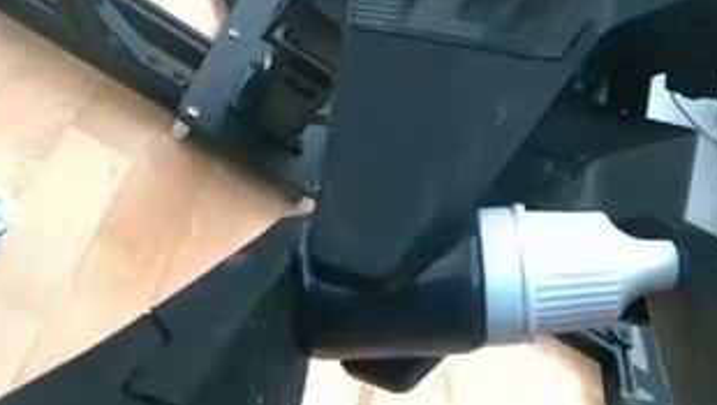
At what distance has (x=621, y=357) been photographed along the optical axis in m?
0.66

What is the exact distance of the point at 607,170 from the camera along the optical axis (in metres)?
0.14

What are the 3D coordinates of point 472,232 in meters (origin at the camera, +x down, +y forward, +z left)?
(0.004, 0.095, -0.015)

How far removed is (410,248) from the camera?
93mm

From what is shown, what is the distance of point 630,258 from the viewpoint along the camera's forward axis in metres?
0.09

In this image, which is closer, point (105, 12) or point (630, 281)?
point (630, 281)

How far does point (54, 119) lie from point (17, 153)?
3.9 cm

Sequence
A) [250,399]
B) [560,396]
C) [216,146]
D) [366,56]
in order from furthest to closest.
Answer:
[560,396] > [216,146] > [366,56] > [250,399]

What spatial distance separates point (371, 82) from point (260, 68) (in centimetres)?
47.3

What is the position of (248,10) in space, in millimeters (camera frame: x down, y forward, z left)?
(-163, 630, 93)

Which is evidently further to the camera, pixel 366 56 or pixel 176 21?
pixel 176 21

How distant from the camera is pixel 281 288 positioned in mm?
90

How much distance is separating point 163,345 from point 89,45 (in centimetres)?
49.4

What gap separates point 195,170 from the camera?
53.0cm

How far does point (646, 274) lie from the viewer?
91 millimetres

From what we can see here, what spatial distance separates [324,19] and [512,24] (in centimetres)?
38.0

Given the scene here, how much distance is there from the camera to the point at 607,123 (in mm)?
149
